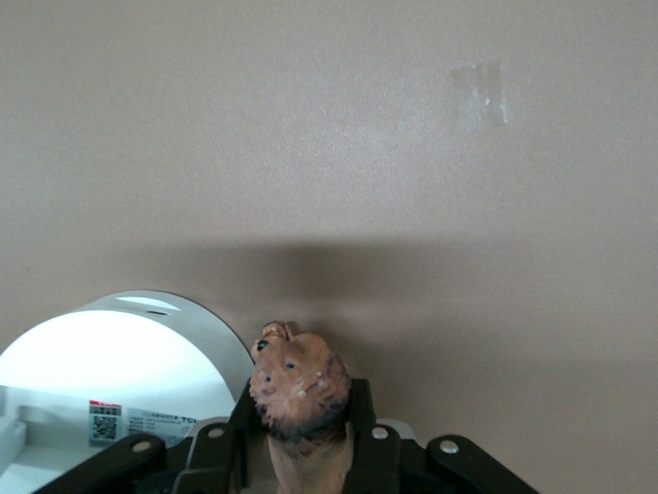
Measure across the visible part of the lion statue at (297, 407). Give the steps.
Real span ≈ 3.1 cm
Opposite edges: (255, 409), (347, 406)
Span in pixels = √((347 − 255)² + (409 − 406)²) = 92 px
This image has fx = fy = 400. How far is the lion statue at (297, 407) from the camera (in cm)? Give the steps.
Depth = focal length × real span / span in pixels = 400 × 3.1 / 92 = 13.5 cm
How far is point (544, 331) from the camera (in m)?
0.20
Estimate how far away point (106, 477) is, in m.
0.10
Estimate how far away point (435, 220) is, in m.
0.19
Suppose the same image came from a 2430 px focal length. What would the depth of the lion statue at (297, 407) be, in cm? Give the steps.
Depth = focal length × real span / span in pixels = 2430 × 3.1 / 92 = 81.9 cm
